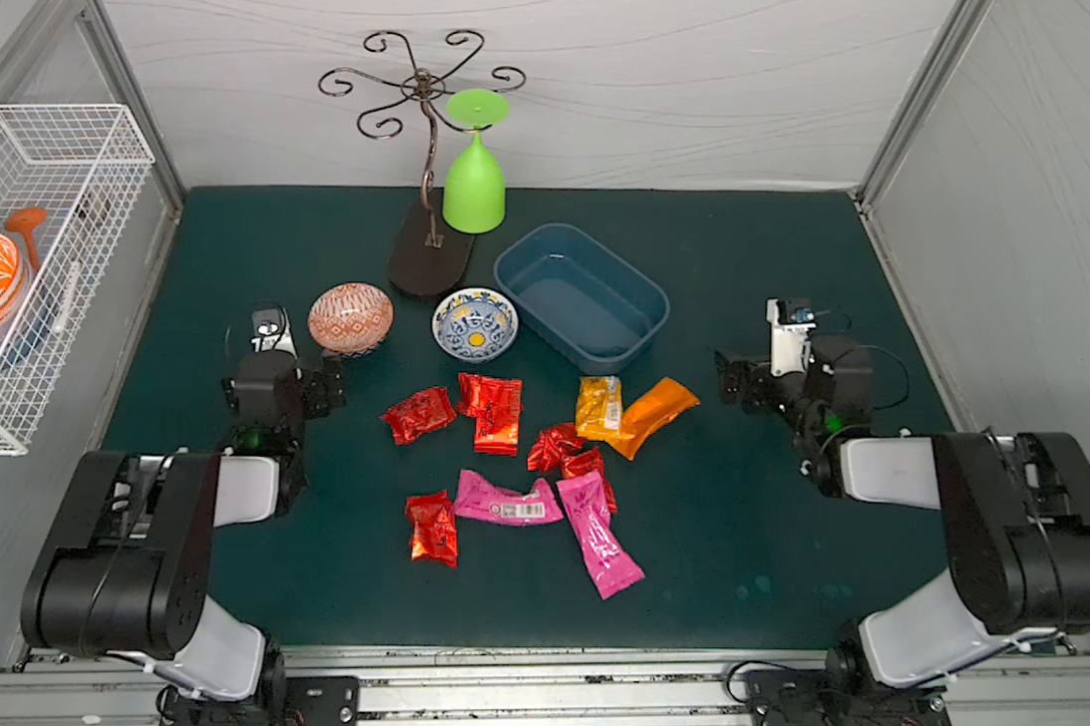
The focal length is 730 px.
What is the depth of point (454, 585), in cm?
84.2
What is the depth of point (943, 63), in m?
1.05
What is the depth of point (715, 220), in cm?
122.2
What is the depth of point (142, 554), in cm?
47.0
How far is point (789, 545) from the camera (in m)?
0.87
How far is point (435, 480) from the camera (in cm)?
91.8
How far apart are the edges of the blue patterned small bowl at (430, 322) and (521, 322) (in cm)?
12.8
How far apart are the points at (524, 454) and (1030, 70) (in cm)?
79.9
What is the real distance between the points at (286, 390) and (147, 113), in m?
0.60
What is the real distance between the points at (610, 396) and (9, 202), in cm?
73.8
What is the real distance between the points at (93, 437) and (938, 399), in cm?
117.1
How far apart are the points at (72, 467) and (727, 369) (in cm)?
86.7
